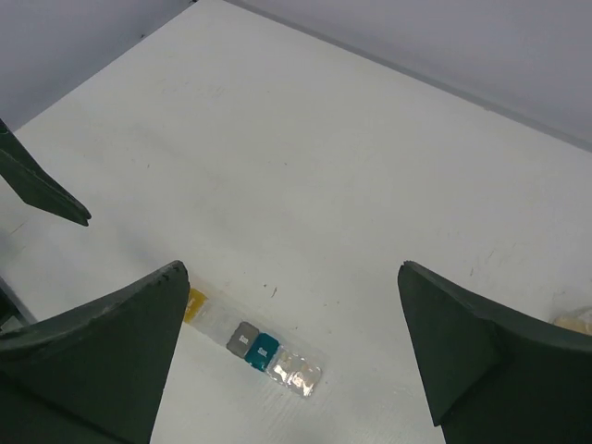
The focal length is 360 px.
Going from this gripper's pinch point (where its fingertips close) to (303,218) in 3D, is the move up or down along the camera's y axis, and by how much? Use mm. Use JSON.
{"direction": "up", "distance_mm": 26}

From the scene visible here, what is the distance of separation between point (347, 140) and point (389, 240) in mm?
193

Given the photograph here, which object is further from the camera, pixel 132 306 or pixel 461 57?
pixel 461 57

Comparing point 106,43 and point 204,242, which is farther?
point 106,43

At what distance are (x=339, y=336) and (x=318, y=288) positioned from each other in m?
0.07

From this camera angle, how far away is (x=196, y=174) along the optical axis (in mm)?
591

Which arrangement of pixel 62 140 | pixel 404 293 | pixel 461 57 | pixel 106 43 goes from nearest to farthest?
pixel 404 293 → pixel 461 57 → pixel 62 140 → pixel 106 43

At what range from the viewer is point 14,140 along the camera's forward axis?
24.6 centimetres

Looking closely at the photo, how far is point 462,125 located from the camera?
595mm

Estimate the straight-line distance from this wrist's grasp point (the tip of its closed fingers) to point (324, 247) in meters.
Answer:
0.36

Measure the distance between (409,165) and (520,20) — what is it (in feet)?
0.83

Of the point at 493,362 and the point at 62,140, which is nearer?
the point at 493,362

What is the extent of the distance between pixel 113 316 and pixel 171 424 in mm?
406

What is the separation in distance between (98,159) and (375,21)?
56.3 centimetres

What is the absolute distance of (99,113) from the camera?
684 millimetres

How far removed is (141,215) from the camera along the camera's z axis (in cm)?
56.2

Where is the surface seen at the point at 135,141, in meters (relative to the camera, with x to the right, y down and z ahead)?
(-0.289, -0.147, 0.639)

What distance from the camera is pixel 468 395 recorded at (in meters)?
0.09

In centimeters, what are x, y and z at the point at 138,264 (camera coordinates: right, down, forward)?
(-23.2, 5.8, 52.2)

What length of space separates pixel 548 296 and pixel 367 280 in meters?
0.23

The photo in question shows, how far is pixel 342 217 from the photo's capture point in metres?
0.53

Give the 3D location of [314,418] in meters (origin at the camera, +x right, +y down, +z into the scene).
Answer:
(0.019, 0.222, 0.409)

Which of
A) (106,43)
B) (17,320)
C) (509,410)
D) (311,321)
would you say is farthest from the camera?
(106,43)

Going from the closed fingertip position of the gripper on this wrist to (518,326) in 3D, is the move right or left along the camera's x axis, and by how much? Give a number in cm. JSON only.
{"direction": "right", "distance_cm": 5.1}

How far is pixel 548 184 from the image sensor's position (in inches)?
20.78

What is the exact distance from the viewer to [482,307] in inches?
3.71

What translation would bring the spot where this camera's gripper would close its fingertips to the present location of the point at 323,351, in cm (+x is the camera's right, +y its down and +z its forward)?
(3.3, 13.8, 29.4)
